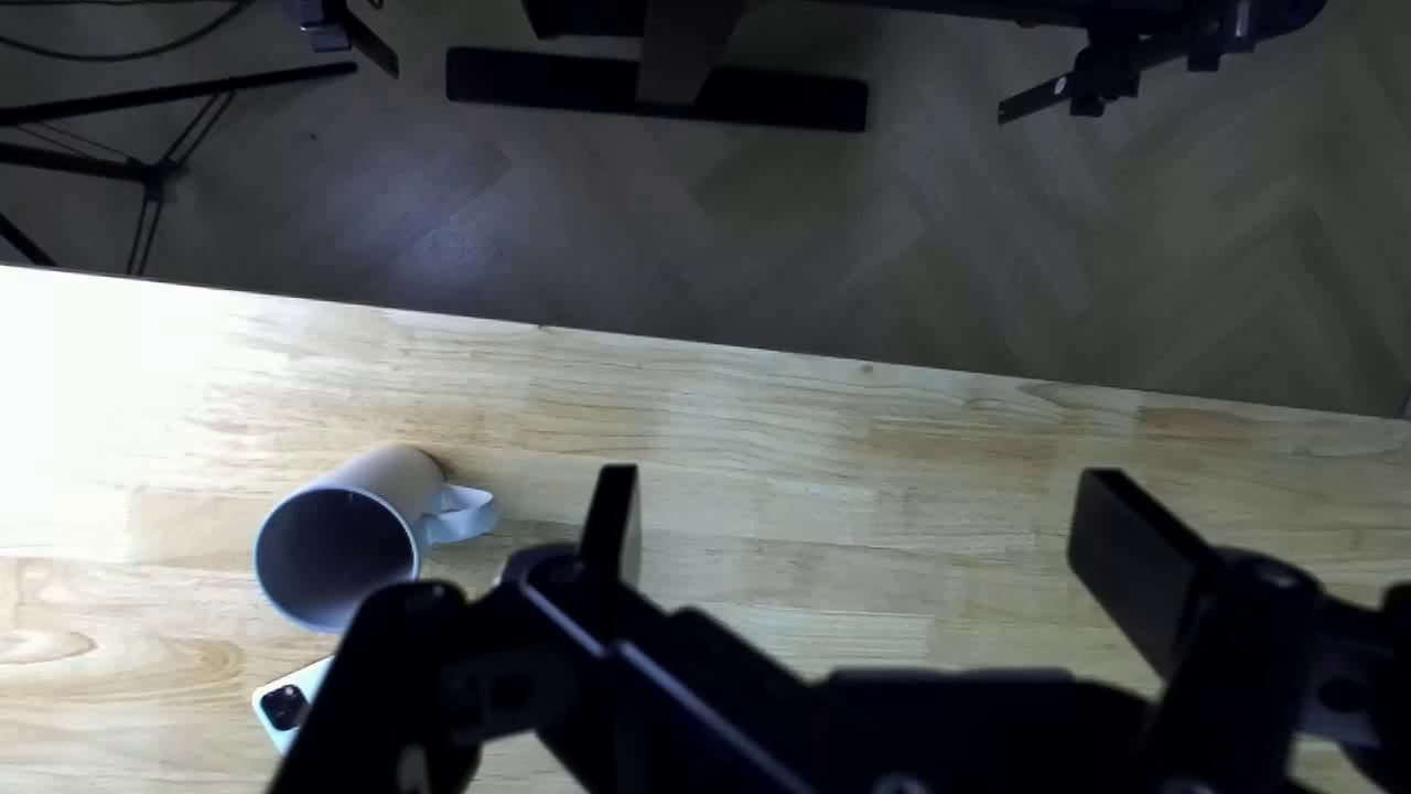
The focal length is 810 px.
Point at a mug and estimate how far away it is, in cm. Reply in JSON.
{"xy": [353, 534], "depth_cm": 54.1}
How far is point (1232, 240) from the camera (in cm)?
137.4
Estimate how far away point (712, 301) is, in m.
1.280
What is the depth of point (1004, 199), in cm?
131.2
